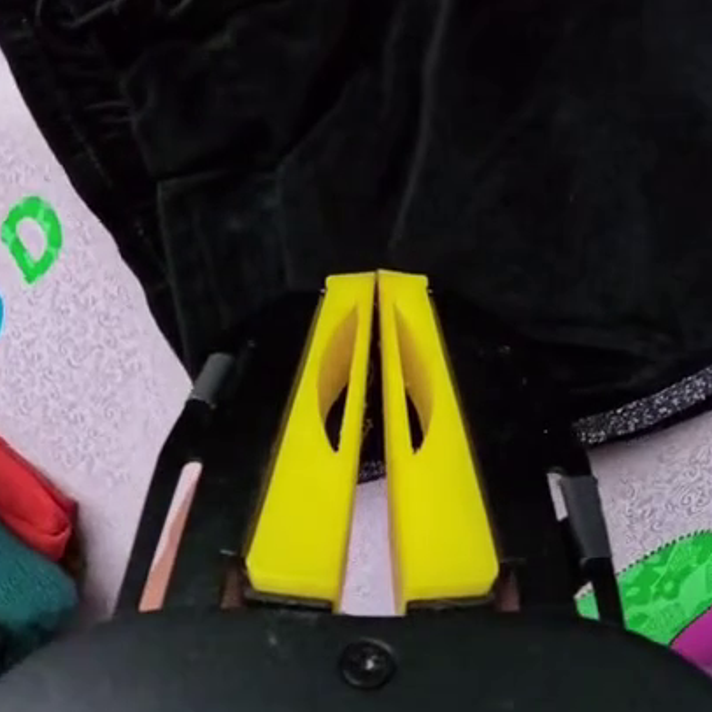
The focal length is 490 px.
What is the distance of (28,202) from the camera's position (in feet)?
0.798

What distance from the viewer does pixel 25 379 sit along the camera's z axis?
0.904ft

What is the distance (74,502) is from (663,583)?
0.375 meters

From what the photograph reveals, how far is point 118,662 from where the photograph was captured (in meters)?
0.050

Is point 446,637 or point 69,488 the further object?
point 69,488

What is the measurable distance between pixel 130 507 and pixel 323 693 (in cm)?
28.4

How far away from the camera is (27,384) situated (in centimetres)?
27.6

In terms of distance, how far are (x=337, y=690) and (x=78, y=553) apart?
34.3cm

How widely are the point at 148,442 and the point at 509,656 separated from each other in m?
0.262

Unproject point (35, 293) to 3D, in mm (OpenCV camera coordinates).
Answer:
(-192, -32, 258)

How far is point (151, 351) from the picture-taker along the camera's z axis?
0.256 meters

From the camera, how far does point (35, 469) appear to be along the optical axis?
29.3 centimetres

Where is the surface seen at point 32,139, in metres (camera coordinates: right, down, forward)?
(-0.190, -0.120, 0.233)

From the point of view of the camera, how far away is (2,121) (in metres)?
0.232

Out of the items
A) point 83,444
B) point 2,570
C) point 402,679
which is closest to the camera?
point 402,679

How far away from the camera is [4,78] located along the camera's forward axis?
224 mm

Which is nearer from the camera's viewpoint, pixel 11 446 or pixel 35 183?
pixel 35 183

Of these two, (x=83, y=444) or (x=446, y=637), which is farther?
(x=83, y=444)

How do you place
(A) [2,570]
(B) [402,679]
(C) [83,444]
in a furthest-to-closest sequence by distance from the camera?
1. (C) [83,444]
2. (A) [2,570]
3. (B) [402,679]

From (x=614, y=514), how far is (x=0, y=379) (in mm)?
381

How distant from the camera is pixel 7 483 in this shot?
27.7 cm

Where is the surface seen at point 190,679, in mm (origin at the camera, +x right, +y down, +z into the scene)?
(-19, 38, 49)

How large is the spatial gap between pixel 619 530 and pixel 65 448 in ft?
1.094
